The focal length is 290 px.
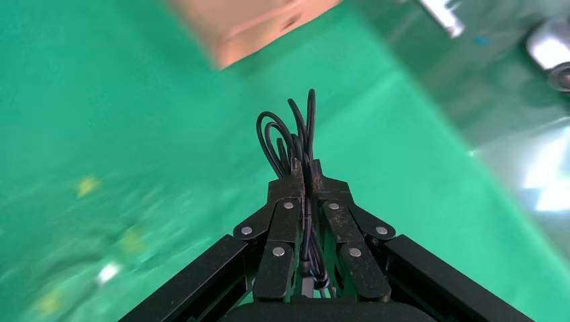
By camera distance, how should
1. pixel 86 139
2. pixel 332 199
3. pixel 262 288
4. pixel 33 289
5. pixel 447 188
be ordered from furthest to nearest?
pixel 447 188, pixel 86 139, pixel 33 289, pixel 332 199, pixel 262 288

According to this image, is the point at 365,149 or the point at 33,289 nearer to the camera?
the point at 33,289

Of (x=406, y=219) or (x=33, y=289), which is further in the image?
(x=406, y=219)

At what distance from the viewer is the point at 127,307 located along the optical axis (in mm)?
207

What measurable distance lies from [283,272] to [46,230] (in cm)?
21.3

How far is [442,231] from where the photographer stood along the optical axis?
29.9 centimetres

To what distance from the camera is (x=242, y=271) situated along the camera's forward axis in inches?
3.71

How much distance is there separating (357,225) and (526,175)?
377mm

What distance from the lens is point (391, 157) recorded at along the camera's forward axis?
0.309 meters

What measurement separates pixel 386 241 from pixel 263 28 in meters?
0.238

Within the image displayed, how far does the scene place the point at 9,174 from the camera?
0.214 metres

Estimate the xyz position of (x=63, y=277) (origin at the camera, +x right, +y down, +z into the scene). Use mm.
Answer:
(-156, 79, 203)

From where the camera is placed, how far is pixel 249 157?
0.266 metres

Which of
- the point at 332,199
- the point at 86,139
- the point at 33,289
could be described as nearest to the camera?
the point at 332,199

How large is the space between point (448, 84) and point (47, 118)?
0.425 m

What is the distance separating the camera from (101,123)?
0.241m

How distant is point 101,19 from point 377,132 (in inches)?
11.43

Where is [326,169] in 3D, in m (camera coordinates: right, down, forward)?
(0.038, 0.005, 0.283)

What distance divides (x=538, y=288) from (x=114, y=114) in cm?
45.8

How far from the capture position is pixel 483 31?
43.2cm

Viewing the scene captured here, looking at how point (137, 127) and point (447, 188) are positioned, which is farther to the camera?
point (447, 188)

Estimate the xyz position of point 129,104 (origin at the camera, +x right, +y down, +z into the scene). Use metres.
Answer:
(-0.136, -0.052, 0.252)

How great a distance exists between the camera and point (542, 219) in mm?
346
